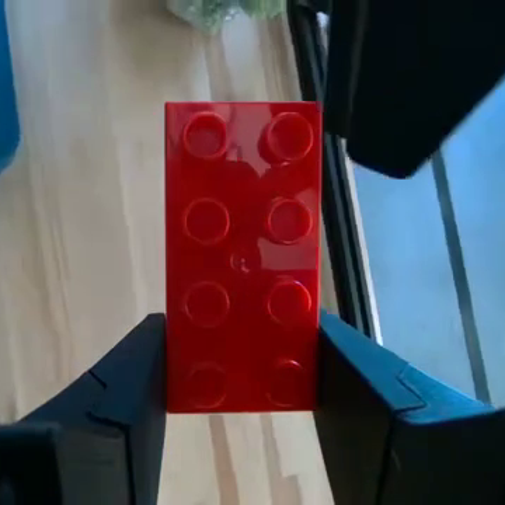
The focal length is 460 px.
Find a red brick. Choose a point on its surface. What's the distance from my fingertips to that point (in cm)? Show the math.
Where the fingertips would meet: at (233, 330), depth ≈ 10.9 cm
Red brick: at (240, 256), depth ≈ 9.2 cm
Ahead = object depth - fingertip depth = 9.2 - 10.9 = -1.7 cm
Right of the fingertips ≈ 0.0 cm
Down from the fingertips ≈ -1.8 cm
Total distance = sqrt(ahead^2 + right^2 + down^2) = sqrt((-1.7)^2 + 0.0^2 + (-1.8)^2) = 2.5 cm
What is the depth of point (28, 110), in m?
0.330
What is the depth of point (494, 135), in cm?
196.3
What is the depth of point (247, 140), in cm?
9.1
